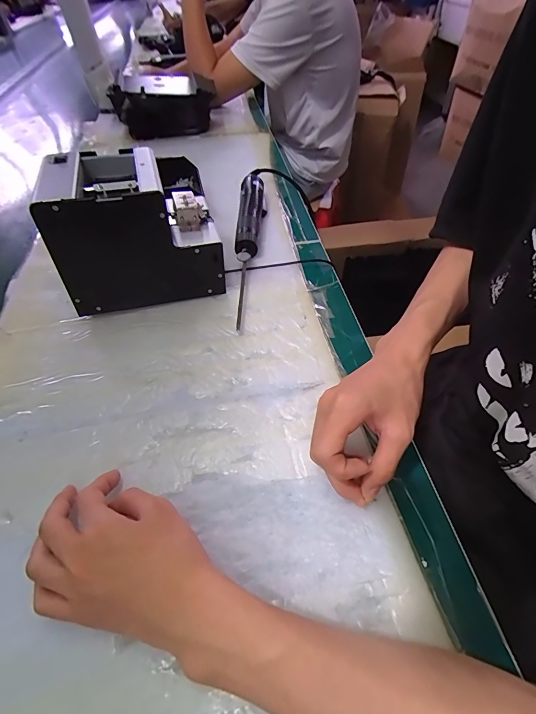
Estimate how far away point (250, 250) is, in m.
0.53
